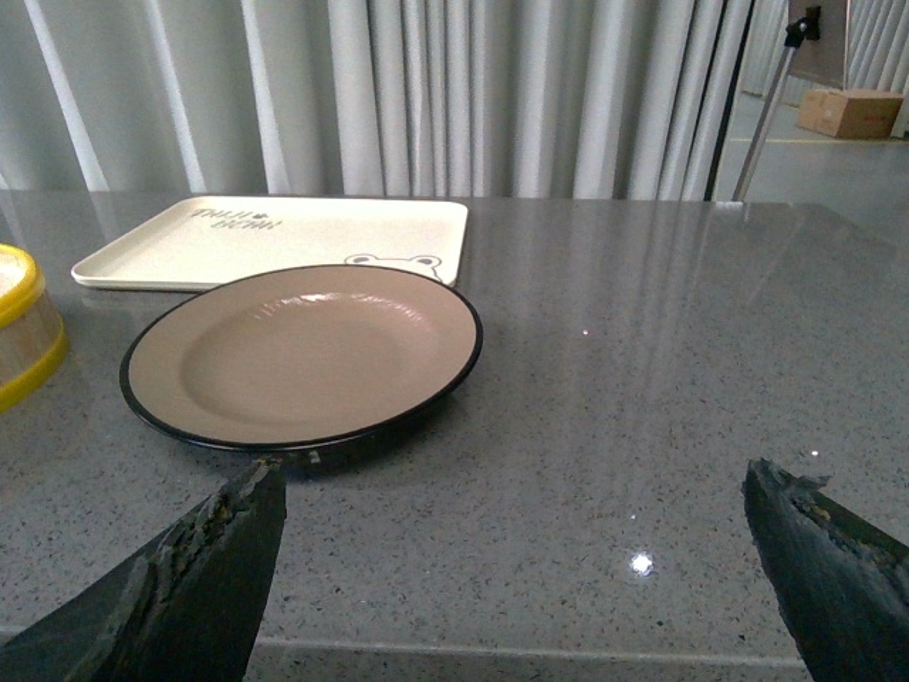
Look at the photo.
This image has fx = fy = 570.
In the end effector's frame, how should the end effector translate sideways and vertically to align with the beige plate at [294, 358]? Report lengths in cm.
left 12cm; down 14cm
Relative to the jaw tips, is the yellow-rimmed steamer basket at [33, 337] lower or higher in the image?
higher
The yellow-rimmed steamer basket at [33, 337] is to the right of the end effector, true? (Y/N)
N
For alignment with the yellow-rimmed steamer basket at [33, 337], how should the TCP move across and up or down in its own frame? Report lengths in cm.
left 31cm; down 12cm
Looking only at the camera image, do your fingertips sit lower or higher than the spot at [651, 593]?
higher
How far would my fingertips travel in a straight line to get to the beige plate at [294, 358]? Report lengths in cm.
32cm
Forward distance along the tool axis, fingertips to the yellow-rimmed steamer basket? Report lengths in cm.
27cm
